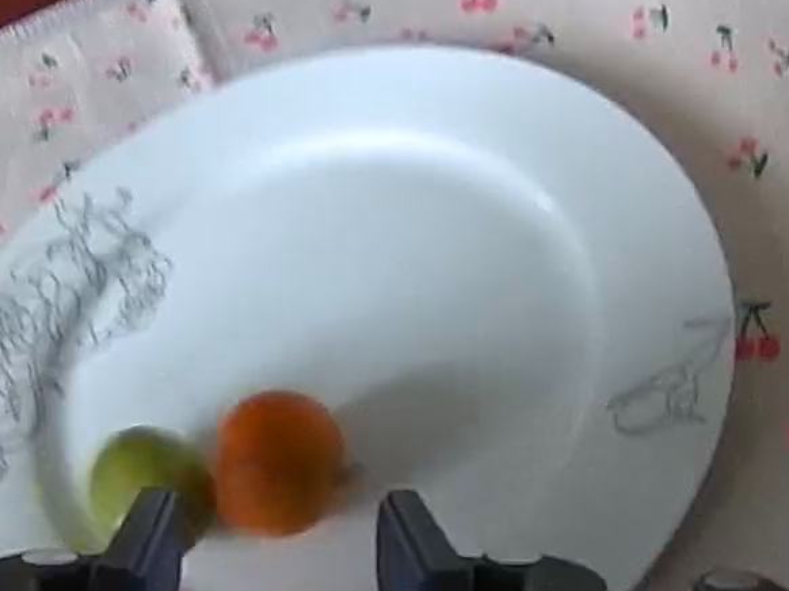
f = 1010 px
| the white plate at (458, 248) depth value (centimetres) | 25.2 |
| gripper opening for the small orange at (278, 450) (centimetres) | 2.8 |
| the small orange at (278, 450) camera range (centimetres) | 21.0 |
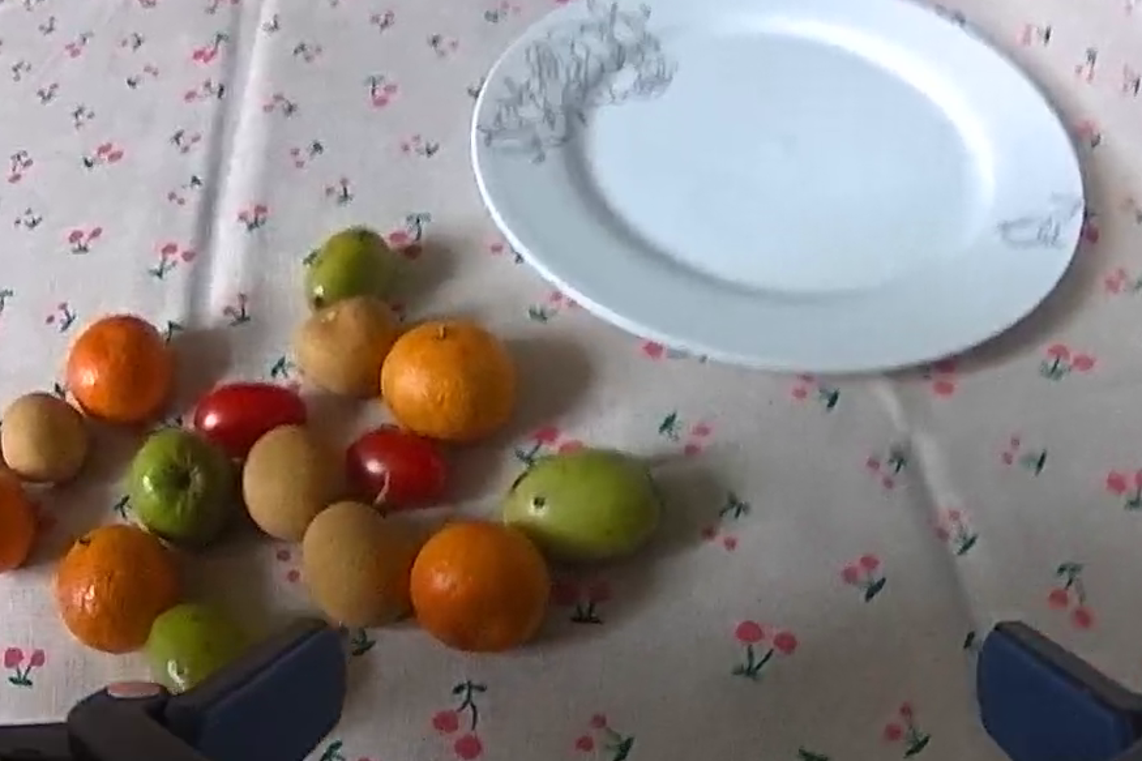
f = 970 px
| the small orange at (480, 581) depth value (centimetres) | 20.4 |
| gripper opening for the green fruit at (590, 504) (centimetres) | 2.6 |
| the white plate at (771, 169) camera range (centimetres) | 31.3 |
